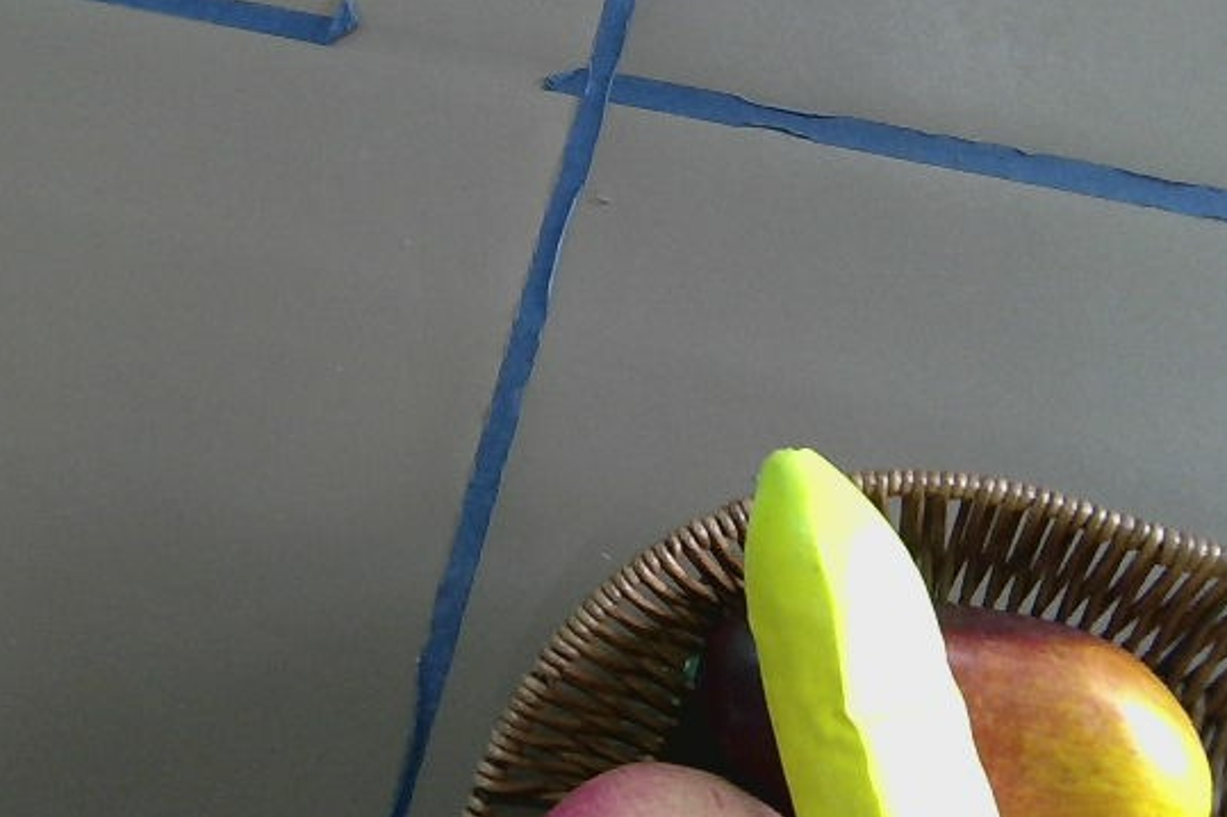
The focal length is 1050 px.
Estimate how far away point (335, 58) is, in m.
0.355
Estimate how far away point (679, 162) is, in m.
0.334
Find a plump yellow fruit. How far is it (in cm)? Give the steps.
Pixel: (884, 772)
Endpoints: (773, 723), (954, 686)
Apparent span = √((954 − 773)² + (723 − 686)²) = 185 px
Physical span ≈ 3.7 cm
Depth = focal length × physical span ÷ apparent span = 1050 × 3.7 ÷ 185 = 21.0 cm
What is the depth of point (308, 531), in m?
0.333
